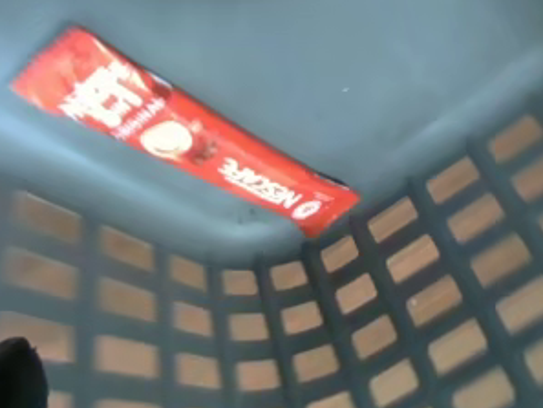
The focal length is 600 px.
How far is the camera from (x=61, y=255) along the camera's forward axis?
22.3 centimetres

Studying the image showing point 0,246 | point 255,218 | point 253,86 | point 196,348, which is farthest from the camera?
point 255,218

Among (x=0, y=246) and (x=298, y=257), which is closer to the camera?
(x=0, y=246)

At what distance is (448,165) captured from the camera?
0.270m

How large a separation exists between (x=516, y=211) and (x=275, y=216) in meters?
0.112

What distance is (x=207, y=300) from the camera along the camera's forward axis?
0.272 metres

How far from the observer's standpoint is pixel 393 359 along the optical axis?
261mm

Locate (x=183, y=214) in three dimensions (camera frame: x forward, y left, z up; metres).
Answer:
(0.269, 0.036, -0.004)

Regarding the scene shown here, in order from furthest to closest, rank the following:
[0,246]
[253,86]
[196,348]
[196,348]
[253,86]
[0,246]

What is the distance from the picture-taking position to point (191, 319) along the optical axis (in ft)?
0.854

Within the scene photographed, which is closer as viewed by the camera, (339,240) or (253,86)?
(253,86)

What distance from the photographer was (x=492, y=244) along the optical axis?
9.78 inches

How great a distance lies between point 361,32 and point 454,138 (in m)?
0.076

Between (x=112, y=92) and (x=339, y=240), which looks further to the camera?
(x=339, y=240)

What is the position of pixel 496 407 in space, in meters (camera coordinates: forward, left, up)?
(0.230, -0.089, -0.081)

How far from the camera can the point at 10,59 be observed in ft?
0.644

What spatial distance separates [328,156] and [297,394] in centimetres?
10.5

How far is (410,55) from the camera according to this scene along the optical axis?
23.3cm

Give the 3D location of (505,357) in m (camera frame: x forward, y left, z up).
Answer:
(0.232, -0.095, -0.063)

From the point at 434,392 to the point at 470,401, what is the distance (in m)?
0.016

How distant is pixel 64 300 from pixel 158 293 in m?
0.044

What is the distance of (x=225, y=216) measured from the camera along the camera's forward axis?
28.1cm

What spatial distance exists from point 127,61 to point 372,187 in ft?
0.424
